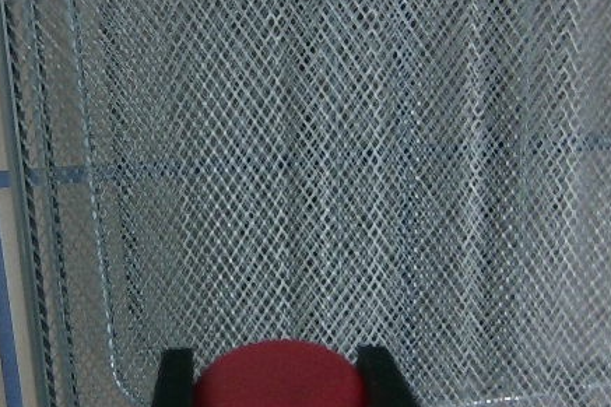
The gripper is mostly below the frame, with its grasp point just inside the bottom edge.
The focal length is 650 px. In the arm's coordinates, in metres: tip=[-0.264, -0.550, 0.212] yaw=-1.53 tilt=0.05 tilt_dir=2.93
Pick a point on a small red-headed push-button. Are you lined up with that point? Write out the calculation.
Small red-headed push-button: pixel (278, 399)
Spot straight below the gripper: (275, 391)
Offset right in the picture ~ -0.001 m
Offset up in the picture ~ 0.012 m
Picture right, in the arm's axes = (cos(yaw), sin(yaw)) = (cos(-1.53), sin(-1.53)) = (0.041, -0.999)
Picture up, in the arm's axes = (-sin(yaw), cos(yaw)) = (0.999, 0.041)
Move = offset right * picture right + offset up * picture up = -0.001 * (0.041, -0.999) + 0.012 * (0.999, 0.041) = (0.012, 0.001) m
Goal = tip + move = (-0.264, -0.550) + (0.012, 0.001) = (-0.252, -0.549) m
Distance to move = sqrt(0.012**2 + 0.001**2) = 0.012 m
Lined up (within 0.02 m)? 0.012 < 0.02, so yes
